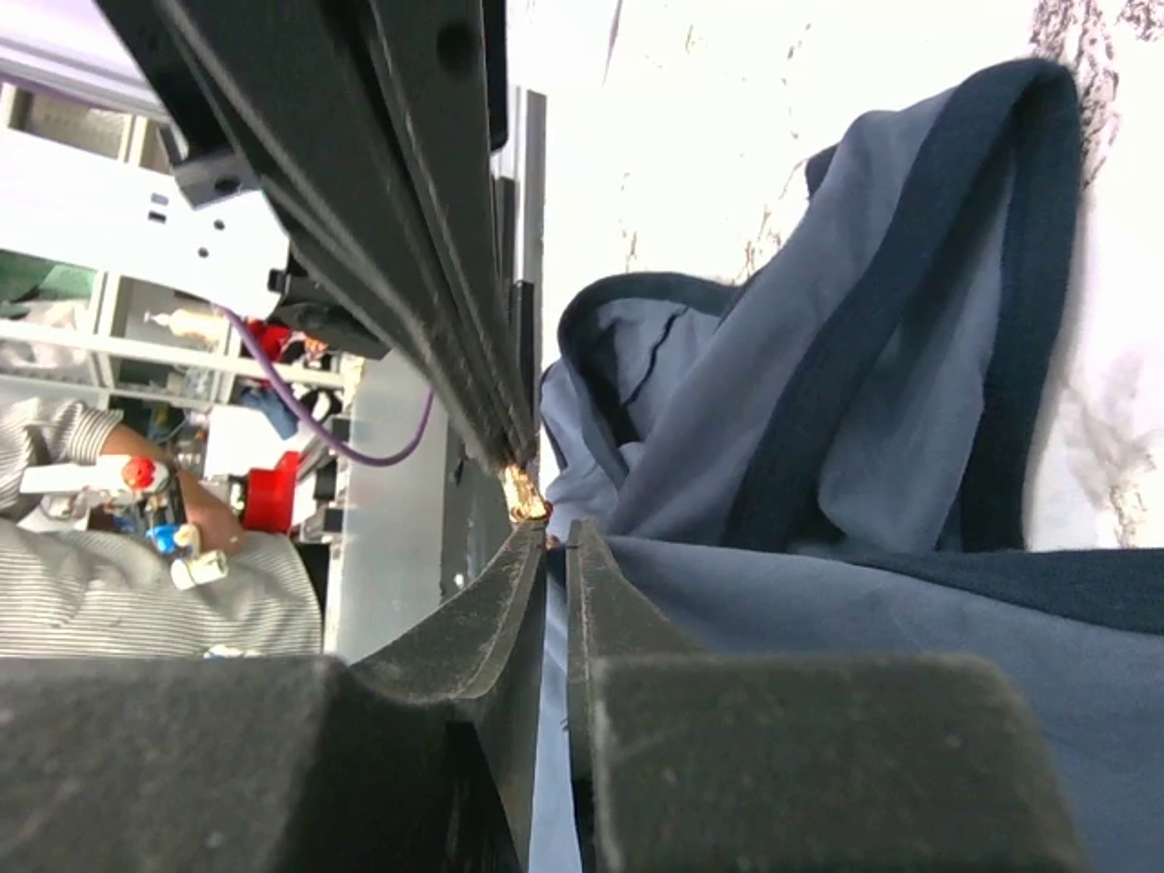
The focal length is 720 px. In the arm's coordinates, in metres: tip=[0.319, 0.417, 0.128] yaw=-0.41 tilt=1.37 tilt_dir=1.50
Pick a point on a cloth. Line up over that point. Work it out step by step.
Cloth: pixel (793, 450)
Going straight down, the gripper lands at: (689, 546)
Gap right in the image ≈ 0.017 m
Gap up in the image ≈ 0.021 m
Image right, in the arm's axes = (cos(yaw), sin(yaw)) = (cos(-0.41), sin(-0.41)) = (0.917, -0.399)
Image up, in the arm's axes = (-sin(yaw), cos(yaw)) = (0.399, 0.917)
Move = gap right × image right + gap up × image up = 0.017 × (0.917, -0.399) + 0.021 × (0.399, 0.917) = (0.024, 0.012) m
New position = tip + move = (0.319, 0.417) + (0.024, 0.012) = (0.343, 0.429) m
Length of the move = √(0.024² + 0.012²) = 0.027 m
Already lined up (within 0.02 m)? 0.027 ≥ 0.02, so no
